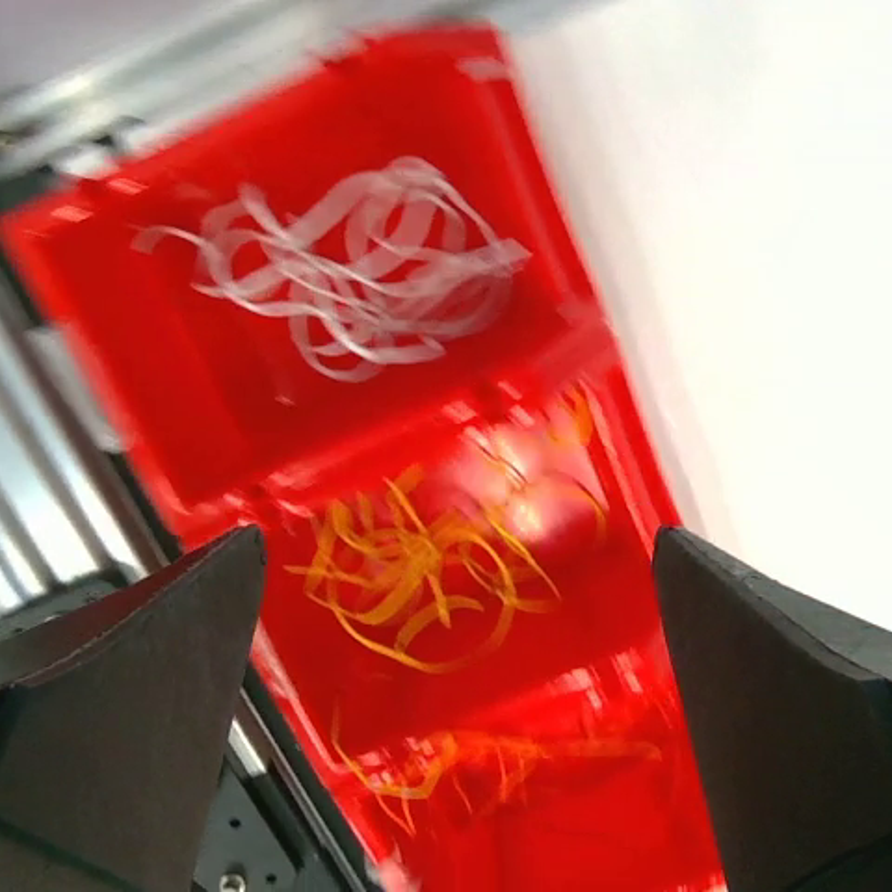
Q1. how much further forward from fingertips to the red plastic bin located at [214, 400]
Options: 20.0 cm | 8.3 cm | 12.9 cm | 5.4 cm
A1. 12.9 cm

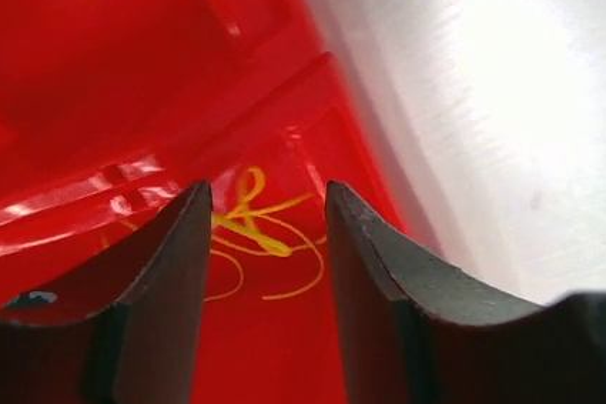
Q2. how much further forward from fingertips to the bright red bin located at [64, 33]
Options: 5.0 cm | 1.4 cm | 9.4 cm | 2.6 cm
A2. 9.4 cm

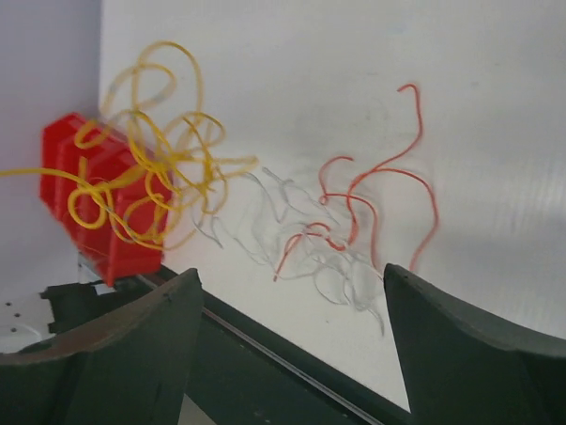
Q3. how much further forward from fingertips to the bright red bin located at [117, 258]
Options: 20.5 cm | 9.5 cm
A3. 20.5 cm

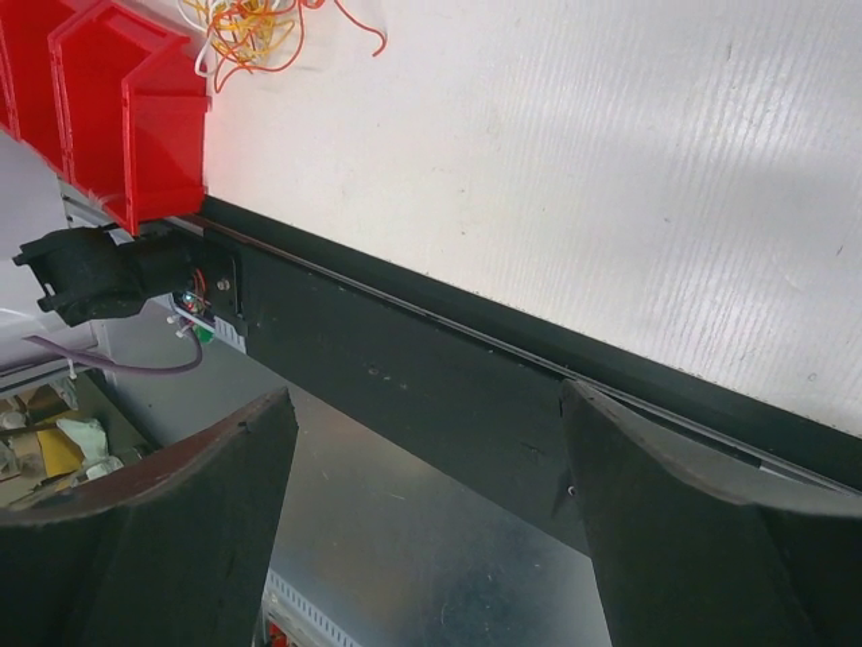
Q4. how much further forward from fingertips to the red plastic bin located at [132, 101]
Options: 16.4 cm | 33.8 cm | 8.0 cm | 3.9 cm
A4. 33.8 cm

